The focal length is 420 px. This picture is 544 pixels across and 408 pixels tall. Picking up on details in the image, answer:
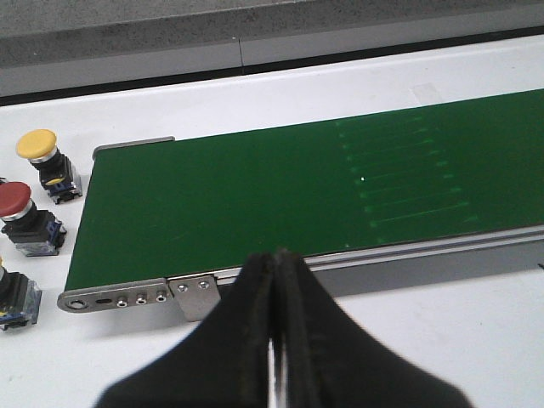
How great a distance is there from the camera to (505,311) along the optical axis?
34.1cm

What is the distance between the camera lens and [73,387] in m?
0.327

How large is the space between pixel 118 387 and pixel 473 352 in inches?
13.07

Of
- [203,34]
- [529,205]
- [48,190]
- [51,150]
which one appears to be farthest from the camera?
[203,34]

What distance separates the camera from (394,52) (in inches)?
23.33

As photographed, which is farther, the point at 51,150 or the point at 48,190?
the point at 48,190

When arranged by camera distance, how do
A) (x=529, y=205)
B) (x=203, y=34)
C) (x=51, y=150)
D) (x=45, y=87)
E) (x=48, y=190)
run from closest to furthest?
(x=529, y=205) < (x=51, y=150) < (x=48, y=190) < (x=203, y=34) < (x=45, y=87)

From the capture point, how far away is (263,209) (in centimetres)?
34.1

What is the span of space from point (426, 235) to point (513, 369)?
0.118 meters

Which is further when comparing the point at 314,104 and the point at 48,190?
the point at 314,104

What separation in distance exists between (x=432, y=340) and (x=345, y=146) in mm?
175

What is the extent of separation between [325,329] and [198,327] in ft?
0.075

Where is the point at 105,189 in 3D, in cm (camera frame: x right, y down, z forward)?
(-14.7, 0.4, 36.8)

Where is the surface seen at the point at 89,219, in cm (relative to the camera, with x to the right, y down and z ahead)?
(-15.2, 2.9, 34.8)

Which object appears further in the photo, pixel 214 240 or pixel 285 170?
pixel 285 170

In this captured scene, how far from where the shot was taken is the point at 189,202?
352 millimetres

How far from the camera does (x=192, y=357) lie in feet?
0.214

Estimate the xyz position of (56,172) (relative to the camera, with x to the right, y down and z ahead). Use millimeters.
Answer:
(-220, -13, 428)

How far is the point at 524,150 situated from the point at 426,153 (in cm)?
8.2

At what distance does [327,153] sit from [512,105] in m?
0.185

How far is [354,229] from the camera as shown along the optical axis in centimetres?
32.1

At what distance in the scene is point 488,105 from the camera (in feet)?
1.315

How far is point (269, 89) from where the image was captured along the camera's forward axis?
1.826 ft
